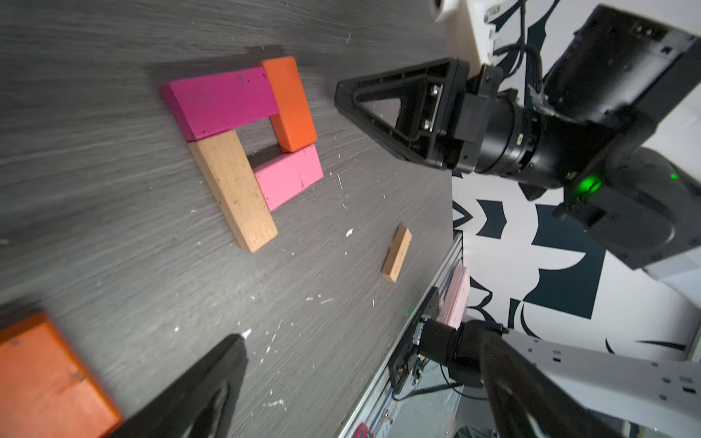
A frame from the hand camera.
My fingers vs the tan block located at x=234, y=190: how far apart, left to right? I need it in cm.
7.9 centimeters to the left

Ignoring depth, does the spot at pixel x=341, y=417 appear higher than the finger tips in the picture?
nope

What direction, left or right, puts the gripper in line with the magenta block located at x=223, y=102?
left

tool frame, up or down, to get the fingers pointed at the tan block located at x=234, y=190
up

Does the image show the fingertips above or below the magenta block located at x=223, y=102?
below

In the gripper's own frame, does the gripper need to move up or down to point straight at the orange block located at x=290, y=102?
up

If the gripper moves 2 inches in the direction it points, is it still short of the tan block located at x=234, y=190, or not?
yep

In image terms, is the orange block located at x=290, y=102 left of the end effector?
yep

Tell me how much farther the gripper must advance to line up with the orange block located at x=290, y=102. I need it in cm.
13.9 centimeters

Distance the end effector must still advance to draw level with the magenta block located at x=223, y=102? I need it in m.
0.097 meters

